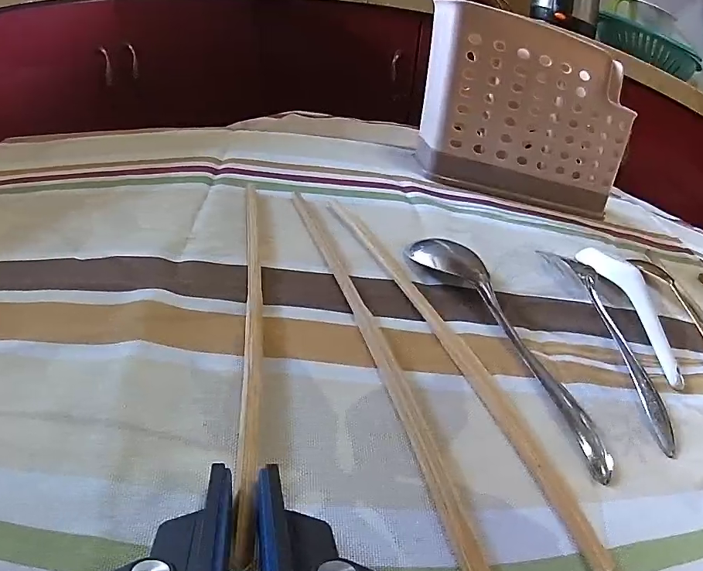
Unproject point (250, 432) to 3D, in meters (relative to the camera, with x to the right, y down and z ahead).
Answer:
(-0.030, 0.044, 0.137)

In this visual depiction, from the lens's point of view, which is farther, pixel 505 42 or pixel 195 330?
pixel 505 42

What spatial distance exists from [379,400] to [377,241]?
116 millimetres

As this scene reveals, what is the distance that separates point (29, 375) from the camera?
5.35 inches

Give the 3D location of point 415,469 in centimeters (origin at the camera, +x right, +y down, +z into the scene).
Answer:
(2.1, 5.5, 13.7)

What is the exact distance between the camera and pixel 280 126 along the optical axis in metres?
0.508

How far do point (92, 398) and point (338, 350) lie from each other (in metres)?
0.090

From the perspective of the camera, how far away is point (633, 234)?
0.385m

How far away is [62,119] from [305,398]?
2.067ft

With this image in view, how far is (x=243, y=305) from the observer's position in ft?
0.621

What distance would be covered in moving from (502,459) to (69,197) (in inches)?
10.85

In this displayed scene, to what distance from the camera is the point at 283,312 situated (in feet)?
0.625

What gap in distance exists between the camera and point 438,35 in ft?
1.083

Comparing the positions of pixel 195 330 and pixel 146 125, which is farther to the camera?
pixel 146 125

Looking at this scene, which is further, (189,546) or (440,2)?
(440,2)

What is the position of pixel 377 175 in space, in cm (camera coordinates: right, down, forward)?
(2.1, -8.1, 34.8)

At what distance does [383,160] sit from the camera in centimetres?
38.1

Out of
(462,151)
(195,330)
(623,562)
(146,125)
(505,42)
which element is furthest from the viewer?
(146,125)

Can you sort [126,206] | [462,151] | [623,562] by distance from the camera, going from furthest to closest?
[462,151]
[126,206]
[623,562]

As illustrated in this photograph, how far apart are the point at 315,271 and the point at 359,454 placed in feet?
0.332

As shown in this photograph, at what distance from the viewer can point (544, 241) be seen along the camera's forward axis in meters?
0.308

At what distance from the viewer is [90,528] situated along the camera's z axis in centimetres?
9.8

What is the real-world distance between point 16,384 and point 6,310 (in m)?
0.049
